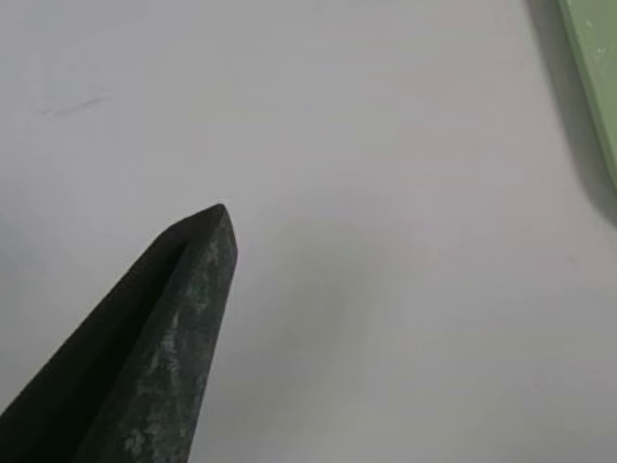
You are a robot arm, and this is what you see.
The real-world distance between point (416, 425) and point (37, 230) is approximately 12 cm.
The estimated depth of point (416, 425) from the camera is 24 cm.
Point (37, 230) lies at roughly 26 cm from the camera.
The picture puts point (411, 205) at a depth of 25 cm.
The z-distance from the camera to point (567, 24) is 26 cm.
